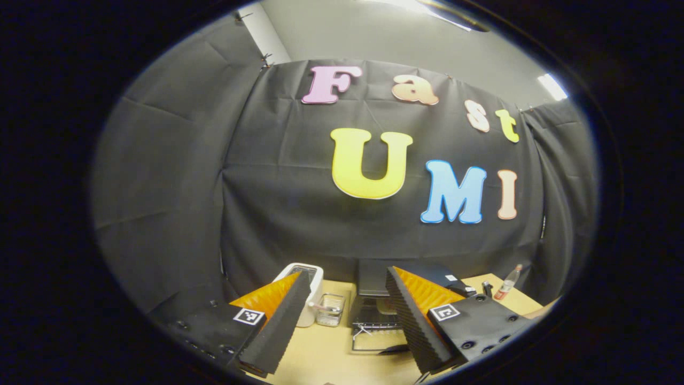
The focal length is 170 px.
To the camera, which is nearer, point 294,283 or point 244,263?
point 294,283

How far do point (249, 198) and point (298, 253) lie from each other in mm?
345

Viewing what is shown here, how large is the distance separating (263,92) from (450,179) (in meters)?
1.076

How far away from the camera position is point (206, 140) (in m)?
0.479

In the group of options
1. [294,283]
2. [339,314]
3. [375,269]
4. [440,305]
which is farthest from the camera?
[375,269]

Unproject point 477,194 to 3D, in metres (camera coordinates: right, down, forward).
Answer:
(0.673, -0.008, 0.650)

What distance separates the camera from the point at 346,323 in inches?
15.68

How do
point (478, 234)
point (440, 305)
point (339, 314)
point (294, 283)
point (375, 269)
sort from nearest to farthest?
point (440, 305) < point (294, 283) < point (339, 314) < point (375, 269) < point (478, 234)

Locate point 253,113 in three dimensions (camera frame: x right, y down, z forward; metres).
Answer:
(-0.449, -0.470, 0.684)

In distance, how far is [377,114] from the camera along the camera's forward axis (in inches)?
27.49

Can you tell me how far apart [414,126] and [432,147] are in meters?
0.137

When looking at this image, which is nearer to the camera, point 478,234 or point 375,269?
point 375,269

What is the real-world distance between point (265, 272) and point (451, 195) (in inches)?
38.11

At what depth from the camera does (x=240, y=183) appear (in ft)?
2.175

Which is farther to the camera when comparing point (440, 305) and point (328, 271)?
point (328, 271)

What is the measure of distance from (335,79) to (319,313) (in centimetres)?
113.5

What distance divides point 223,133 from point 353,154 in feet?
1.954

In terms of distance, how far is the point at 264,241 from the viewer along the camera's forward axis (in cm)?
69.5

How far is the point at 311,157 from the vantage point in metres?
0.694

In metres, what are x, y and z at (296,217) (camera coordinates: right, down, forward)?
(-0.188, 0.105, 0.687)

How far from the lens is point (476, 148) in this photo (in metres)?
0.657

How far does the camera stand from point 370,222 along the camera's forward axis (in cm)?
68.0

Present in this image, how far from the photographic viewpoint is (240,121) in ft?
2.213
